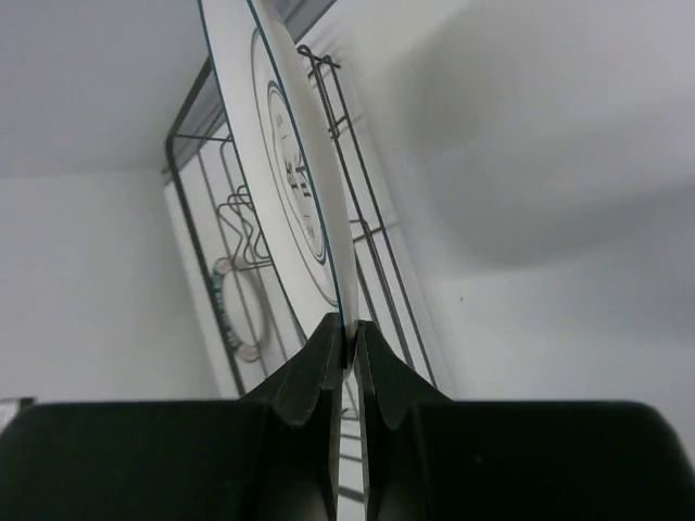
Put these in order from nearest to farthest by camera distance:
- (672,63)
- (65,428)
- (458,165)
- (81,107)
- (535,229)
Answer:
(65,428), (672,63), (535,229), (458,165), (81,107)

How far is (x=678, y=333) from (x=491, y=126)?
0.575ft

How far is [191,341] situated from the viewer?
1.017m

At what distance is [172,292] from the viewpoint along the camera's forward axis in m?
1.007

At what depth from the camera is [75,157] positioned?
781 millimetres

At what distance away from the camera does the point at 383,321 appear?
1.436 feet

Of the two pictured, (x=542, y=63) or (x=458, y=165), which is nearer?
(x=542, y=63)

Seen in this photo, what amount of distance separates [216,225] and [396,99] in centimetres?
44.0

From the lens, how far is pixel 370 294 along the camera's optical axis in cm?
44.5

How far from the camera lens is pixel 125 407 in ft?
0.109

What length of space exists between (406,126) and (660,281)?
0.718 ft

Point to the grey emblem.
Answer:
(285, 163)

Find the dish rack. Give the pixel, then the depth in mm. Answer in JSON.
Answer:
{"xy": [358, 223], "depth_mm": 433}

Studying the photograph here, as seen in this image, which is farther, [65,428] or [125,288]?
[125,288]

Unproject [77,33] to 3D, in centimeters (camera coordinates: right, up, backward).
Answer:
(-30.6, 25.7, -46.6)

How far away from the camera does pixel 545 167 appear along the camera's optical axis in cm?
28.0

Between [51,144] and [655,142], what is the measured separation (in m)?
0.837

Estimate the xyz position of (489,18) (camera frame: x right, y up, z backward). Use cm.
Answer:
(9.1, 16.8, -28.7)

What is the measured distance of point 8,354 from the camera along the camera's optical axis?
31.98 inches
